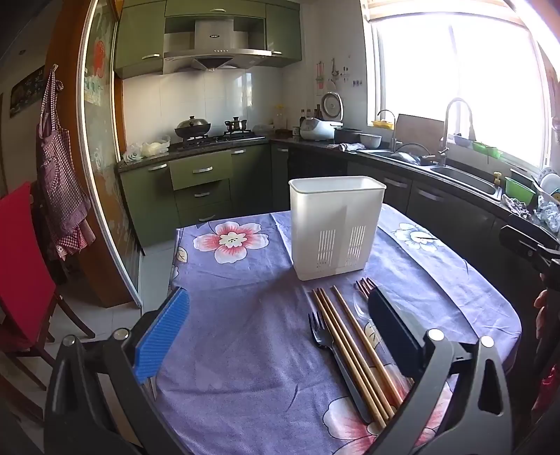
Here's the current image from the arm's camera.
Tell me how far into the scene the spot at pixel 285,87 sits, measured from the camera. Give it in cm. approximately 208.2 cm
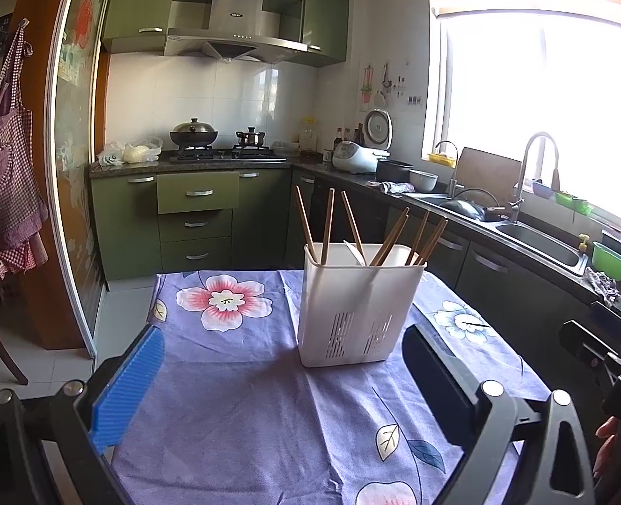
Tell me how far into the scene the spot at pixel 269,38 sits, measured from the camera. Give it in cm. approximately 147.6 cm
